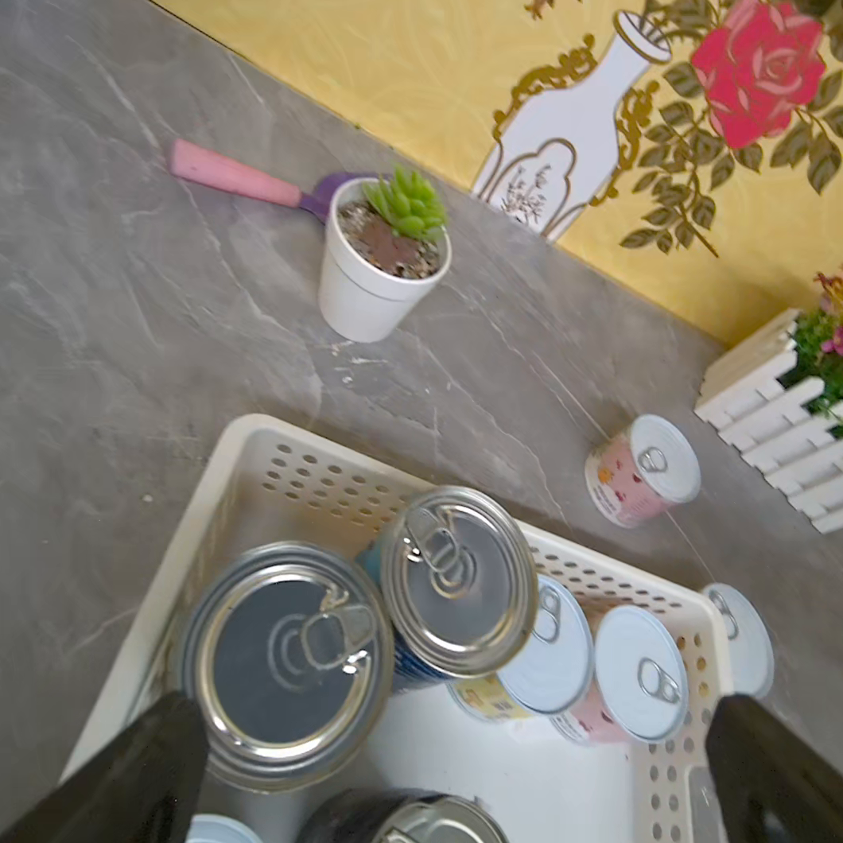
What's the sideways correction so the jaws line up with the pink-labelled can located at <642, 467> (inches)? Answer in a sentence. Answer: I need to move sideways to line up with the pink-labelled can located at <642, 467>, and the move is 6.3 inches right.
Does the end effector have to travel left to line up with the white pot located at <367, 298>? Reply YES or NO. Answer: YES
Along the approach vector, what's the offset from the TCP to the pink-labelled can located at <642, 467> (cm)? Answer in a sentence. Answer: Depth-wise, along the approach, the pink-labelled can located at <642, 467> lies in front of the fingers by 30.9 centimetres.
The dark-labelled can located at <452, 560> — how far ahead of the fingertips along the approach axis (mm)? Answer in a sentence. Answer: The axial distance from the jaws to the dark-labelled can located at <452, 560> is 142 millimetres.
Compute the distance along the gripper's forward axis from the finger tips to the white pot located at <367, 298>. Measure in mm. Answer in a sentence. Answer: To be level with the white pot located at <367, 298>, the gripper must still advance 317 millimetres.
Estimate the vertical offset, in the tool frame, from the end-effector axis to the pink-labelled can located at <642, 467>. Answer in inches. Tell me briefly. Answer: It's 5.5 inches down.
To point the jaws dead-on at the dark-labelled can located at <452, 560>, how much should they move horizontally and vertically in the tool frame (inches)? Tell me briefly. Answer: Shift 0.1 inches right and 3.4 inches down.
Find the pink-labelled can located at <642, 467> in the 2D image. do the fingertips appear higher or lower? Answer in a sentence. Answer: In the 2D image, the fingertips appear lower than the pink-labelled can located at <642, 467>.
